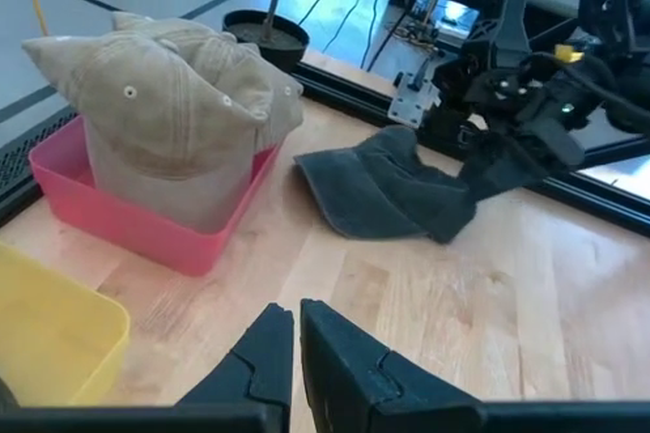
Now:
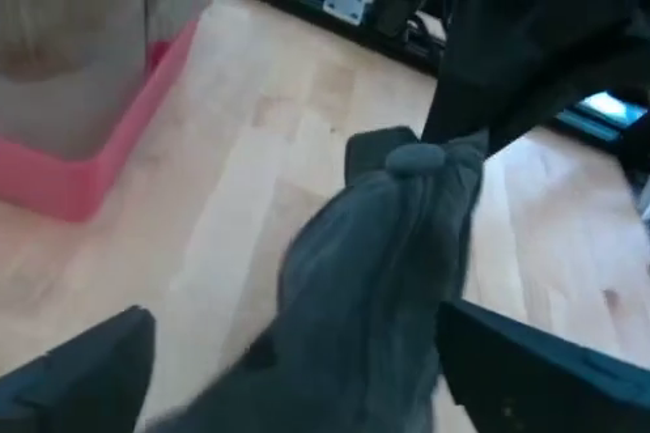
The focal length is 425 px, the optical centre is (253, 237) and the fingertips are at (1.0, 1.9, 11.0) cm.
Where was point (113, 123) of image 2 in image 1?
[233, 209]
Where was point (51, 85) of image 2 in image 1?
[193, 183]
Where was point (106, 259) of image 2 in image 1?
[218, 305]
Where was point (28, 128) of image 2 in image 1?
[174, 210]
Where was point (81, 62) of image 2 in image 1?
[214, 168]
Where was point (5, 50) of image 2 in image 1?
[173, 163]
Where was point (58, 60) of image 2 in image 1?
[201, 167]
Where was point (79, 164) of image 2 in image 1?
[209, 235]
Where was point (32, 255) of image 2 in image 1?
[167, 298]
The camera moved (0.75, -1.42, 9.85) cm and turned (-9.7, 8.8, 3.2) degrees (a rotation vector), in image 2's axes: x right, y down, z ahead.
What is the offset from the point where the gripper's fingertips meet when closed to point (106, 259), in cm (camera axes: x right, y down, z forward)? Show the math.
In image 1: (218, 305)
Lens distortion: small
Without the rotation = (218, 305) rotated by (9.7, -8.8, -3.2) degrees = (154, 237)
Disparity in x = 154 - 106 = 48 px
Pixels from centre = 154 - 253 = -99 px
Depth = (focal length * move right - pixels from centre * move ahead) / disparity = (425 * 0.75 - (-99) * 9.85) / 48 = (318.75 - (-975.15)) / 48 = 1293.9 / 48 = 27.0 cm
Right of the camera = (x - centre x) * depth / focal length = (106 - 253) * 27.0 / 425 = -9.3 cm
Down from the camera = (y - centre y) * depth / focal length = (259 - 237) * 27.0 / 425 = 1.4 cm
Offset = (right, down, depth) - fingertips = (-9.3, 1.4, 27.0) - (1.0, 1.9, 11.0) = (-10.3, -0.5, 16.0) cm
Is that point where the fingertips would close? no
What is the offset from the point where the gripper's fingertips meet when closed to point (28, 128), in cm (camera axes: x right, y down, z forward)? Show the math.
In image 1: (174, 210)
Lens distortion: small
Without the rotation = (174, 210) rotated by (9.7, -8.8, -3.2) degrees = (97, 140)
Disparity in x = 97 - 28 = 69 px
Pixels from centre = 97 - 253 = -156 px
Depth = (focal length * move right - pixels from centre * move ahead) / disparity = (425 * 0.75 - (-156) * 9.85) / 69 = (318.75 - (-1536.6)) / 69 = 1855.35 / 69 = 26.9 cm
Right of the camera = (x - centre x) * depth / focal length = (28 - 253) * 26.9 / 425 = -14.2 cm
Down from the camera = (y - centre y) * depth / focal length = (128 - 237) * 26.9 / 425 = -6.9 cm
Offset = (right, down, depth) - fingertips = (-14.2, -6.9, 26.9) - (1.0, 1.9, 11.0) = (-15.2, -8.8, 15.9) cm
Is that point where the fingertips would close? no
